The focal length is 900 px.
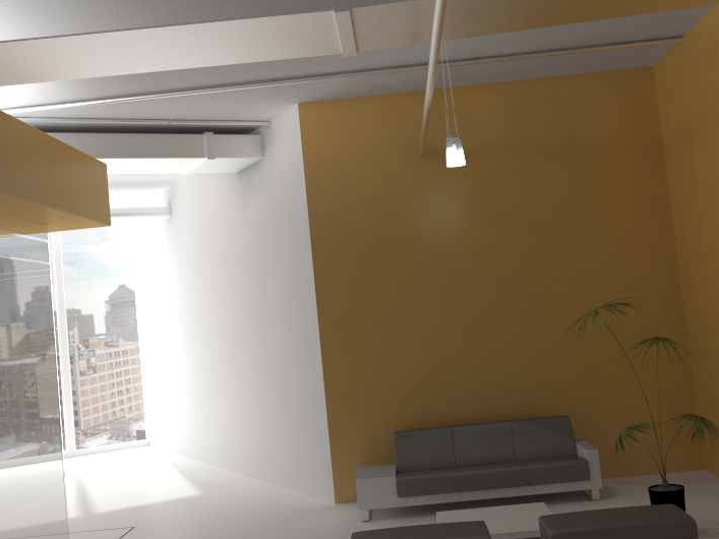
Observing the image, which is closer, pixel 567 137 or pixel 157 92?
pixel 157 92

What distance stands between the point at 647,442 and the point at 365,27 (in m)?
5.97

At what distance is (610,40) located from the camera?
889 centimetres

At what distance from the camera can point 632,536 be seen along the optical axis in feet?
20.5

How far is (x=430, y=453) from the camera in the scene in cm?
954

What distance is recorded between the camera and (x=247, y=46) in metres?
6.44

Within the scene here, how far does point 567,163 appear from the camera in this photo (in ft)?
33.1

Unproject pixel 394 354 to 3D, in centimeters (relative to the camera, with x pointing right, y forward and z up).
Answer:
(38, 1006, -94)

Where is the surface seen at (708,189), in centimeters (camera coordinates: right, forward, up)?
(341, 877, 78)

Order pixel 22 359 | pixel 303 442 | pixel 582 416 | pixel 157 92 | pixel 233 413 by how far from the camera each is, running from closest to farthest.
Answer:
pixel 22 359
pixel 157 92
pixel 582 416
pixel 303 442
pixel 233 413

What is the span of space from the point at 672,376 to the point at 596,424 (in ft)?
3.24

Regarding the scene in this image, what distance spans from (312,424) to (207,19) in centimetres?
571

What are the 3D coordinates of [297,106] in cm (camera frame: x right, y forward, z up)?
(-71, 1026, 187)

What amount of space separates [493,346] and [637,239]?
1988 millimetres

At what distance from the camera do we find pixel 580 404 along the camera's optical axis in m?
9.95

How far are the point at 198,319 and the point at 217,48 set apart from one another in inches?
317

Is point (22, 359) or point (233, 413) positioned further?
point (233, 413)

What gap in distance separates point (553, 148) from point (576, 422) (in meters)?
3.04

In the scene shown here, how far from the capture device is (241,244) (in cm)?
1213

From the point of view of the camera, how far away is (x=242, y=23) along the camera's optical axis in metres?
5.95

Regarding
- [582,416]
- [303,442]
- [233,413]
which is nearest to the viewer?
[582,416]

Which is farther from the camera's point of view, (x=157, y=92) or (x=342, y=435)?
(x=342, y=435)

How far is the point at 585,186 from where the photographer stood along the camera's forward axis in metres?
10.1
